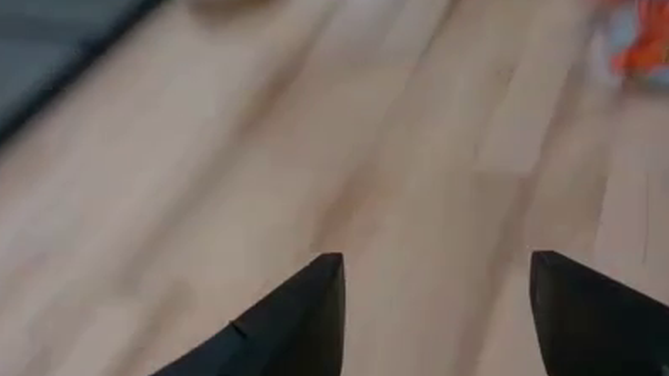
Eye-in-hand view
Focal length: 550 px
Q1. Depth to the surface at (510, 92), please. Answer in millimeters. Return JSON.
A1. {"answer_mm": 449}

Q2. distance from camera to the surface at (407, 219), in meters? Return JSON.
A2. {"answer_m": 0.391}

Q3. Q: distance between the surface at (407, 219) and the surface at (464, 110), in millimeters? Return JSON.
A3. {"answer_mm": 118}

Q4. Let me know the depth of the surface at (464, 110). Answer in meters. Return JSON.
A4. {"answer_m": 0.448}

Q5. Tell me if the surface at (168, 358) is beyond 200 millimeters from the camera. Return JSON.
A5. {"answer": true}

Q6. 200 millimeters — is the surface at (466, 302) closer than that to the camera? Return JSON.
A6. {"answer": false}

